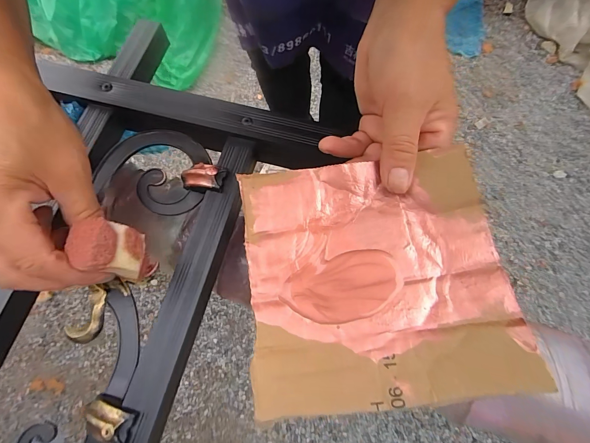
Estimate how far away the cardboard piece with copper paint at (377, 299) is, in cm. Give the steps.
Endpoints: (254, 415), (554, 381)
Actual size ≈ 18.9 cm
Size in the image = √((554 − 254)² + (415 − 381)²) = 302 px
Focal length ≈ 310 px
Depth = focal length × actual size ÷ size in the image = 310 × 18.9 ÷ 302 = 19.4 cm
